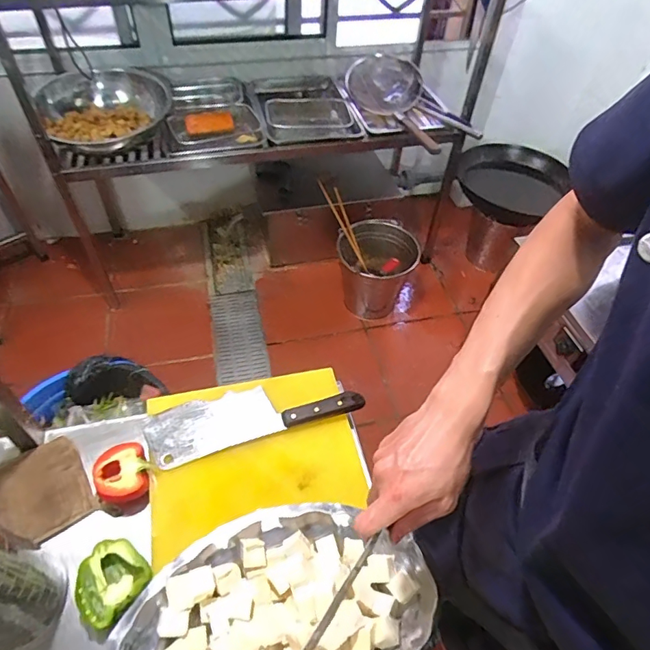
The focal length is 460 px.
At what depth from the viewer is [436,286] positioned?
2.148m

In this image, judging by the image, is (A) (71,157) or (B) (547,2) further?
(B) (547,2)

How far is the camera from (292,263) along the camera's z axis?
2.063 meters

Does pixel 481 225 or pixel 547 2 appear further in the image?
pixel 481 225

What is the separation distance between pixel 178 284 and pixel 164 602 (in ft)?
5.178

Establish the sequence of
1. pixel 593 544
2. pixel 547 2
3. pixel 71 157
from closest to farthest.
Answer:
pixel 593 544
pixel 71 157
pixel 547 2

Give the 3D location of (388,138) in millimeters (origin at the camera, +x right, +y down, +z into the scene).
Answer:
(216, -645, 1599)

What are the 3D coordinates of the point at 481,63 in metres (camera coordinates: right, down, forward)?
(0.516, -0.863, 1.536)

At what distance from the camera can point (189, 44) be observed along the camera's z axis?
1.661 m

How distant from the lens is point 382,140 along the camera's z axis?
159.9 cm

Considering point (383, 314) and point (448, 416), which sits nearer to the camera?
point (448, 416)

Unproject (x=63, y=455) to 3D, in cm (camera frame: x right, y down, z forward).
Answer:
(-37.2, 18.5, 65.2)

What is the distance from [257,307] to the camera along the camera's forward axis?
1.914 meters

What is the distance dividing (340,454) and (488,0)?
1434mm

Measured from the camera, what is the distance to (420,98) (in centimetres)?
180.1

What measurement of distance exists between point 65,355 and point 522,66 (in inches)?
84.42

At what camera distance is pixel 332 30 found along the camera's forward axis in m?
1.845

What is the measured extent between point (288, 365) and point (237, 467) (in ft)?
3.491

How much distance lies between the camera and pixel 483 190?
6.702 feet

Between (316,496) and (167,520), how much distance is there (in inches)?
7.75

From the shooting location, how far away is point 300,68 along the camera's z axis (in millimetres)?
1850

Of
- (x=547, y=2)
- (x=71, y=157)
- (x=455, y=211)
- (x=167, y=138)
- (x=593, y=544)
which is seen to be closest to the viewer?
(x=593, y=544)

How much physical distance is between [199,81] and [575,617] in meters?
1.912
